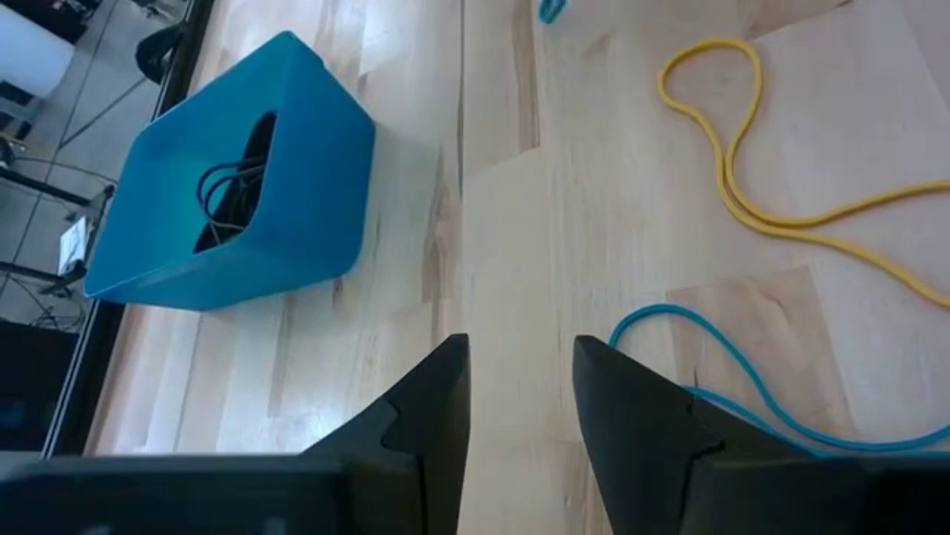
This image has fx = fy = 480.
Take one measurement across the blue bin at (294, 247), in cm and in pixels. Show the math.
Real span ≈ 19.1 cm
Edges: (102, 299), (366, 114)
Span in the image = √((366 − 102)² + (299 − 114)²) = 322 px
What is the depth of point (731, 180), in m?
0.168
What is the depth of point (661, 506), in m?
0.066
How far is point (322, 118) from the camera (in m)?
0.254
